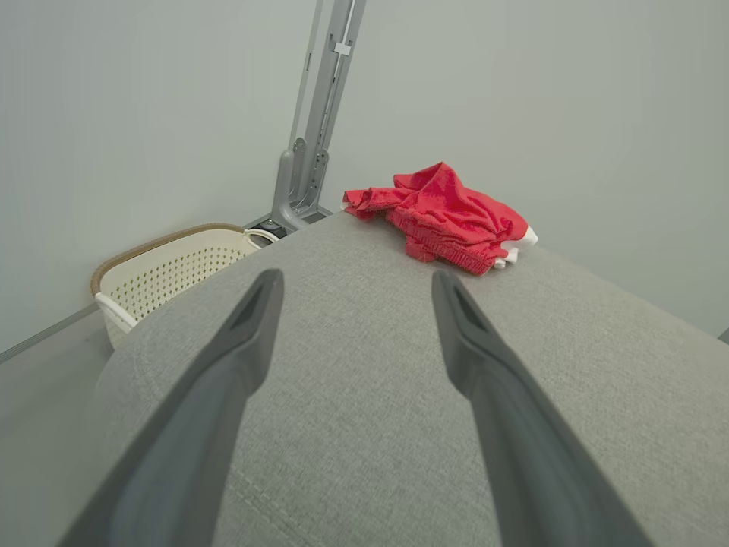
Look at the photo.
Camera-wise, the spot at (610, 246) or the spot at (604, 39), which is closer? From the camera's viewpoint, the closer of the spot at (610, 246) and the spot at (604, 39) is the spot at (604, 39).
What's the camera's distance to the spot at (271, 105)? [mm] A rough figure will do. The z-distance from the camera to the spot at (271, 105) is 759 millimeters.
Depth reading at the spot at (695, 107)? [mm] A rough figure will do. The image puts the spot at (695, 107) at a depth of 621 millimeters.
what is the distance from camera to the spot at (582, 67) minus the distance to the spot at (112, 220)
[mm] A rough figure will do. How much farther the spot at (582, 67) is than the spot at (112, 220) from the camera: 144 millimeters.
